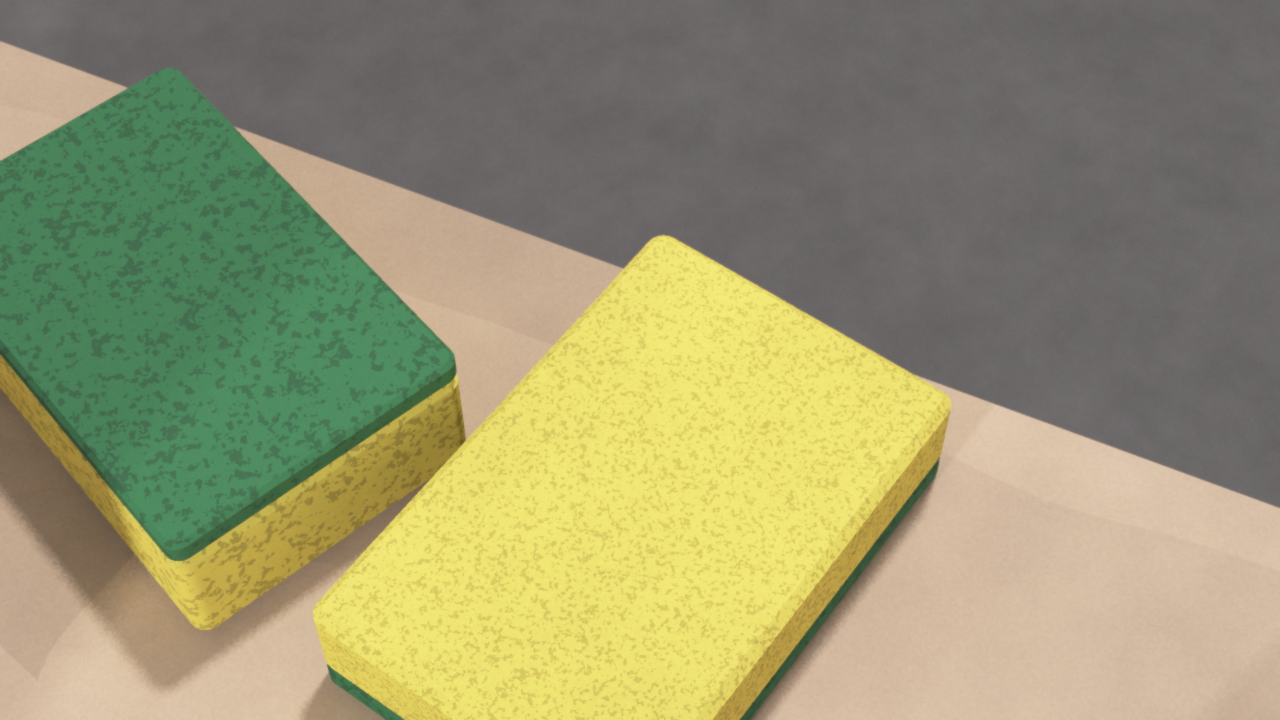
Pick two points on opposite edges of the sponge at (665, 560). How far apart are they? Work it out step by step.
Actual span ≈ 7.3 cm
Edges: (497, 406), (786, 672)
Span in pixels = √((786 − 497)² + (672 − 406)²) = 393 px
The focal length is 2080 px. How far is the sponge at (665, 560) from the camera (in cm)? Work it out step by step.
Depth = focal length × actual span ÷ span in pixels = 2080 × 7.3 ÷ 393 = 38.6 cm
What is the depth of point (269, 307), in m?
0.395
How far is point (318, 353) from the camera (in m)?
0.389
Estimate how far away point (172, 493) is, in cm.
37.1
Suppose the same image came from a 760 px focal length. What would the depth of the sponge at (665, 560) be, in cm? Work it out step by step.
Depth = focal length × actual span ÷ span in pixels = 760 × 7.3 ÷ 393 = 14.1 cm
